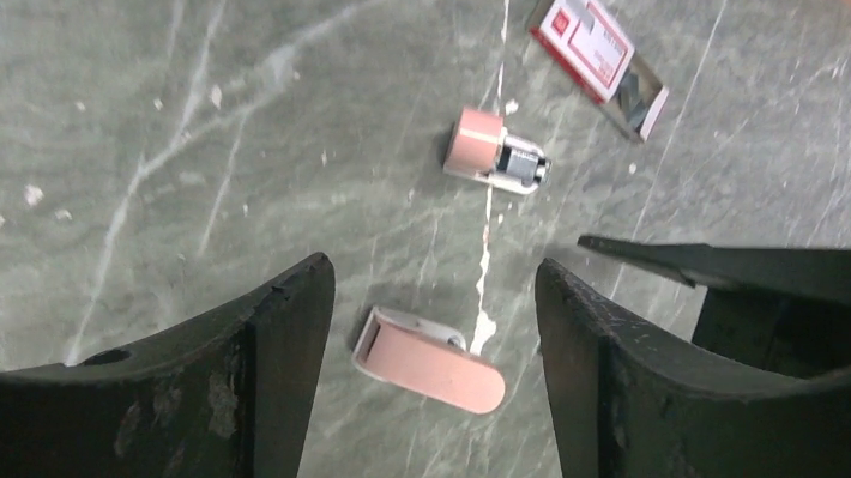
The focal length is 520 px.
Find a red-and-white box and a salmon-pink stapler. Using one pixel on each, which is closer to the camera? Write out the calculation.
Red-and-white box: pixel (573, 25), depth ≈ 27.2 cm
Salmon-pink stapler: pixel (411, 355), depth ≈ 22.6 cm
Compare the depths: 22.6 < 27.2
Answer: salmon-pink stapler
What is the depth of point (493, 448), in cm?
31.5
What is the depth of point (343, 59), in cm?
22.0
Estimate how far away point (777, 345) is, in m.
0.224
